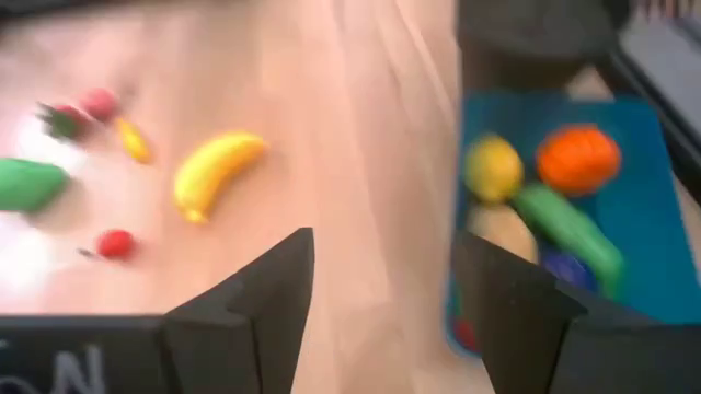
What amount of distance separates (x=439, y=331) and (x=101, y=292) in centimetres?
27.0

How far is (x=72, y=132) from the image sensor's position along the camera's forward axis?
373 millimetres

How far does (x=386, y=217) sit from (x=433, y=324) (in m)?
0.091

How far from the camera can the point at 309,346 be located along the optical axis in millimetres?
250

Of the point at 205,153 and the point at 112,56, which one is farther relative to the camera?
the point at 112,56

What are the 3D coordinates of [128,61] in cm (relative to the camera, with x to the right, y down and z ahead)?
(-27.8, -16.7, 44.3)

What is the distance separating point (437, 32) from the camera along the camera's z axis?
0.404 meters

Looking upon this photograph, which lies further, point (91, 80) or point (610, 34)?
point (91, 80)

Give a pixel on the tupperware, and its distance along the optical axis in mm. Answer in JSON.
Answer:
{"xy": [646, 230], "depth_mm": 223}

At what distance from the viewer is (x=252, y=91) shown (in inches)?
15.30

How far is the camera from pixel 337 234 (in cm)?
29.1

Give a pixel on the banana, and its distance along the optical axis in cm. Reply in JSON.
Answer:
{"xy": [217, 173], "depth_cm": 30.7}

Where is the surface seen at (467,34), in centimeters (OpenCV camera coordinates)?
(8.6, -11.6, 25.5)

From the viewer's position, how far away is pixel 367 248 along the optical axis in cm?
28.2

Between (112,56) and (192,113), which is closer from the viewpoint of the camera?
(192,113)

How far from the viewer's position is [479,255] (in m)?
0.088

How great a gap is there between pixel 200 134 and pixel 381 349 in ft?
0.895

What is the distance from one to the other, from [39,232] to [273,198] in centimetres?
22.1

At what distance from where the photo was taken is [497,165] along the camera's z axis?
0.851 ft
